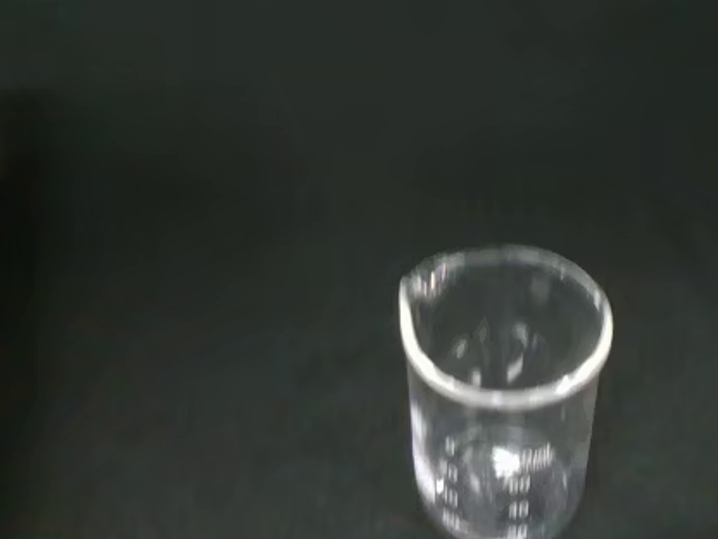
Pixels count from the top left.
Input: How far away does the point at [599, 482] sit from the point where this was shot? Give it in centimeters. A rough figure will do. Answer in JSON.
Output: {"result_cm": 32}
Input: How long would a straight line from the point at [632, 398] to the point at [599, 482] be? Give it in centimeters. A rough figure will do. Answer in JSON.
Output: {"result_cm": 3}
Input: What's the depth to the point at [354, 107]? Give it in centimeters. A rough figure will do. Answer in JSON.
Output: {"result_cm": 46}
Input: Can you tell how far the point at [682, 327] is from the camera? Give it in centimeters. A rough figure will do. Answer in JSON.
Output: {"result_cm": 36}
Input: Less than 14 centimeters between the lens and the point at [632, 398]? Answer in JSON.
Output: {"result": false}
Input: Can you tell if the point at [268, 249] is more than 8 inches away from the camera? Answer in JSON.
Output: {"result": true}
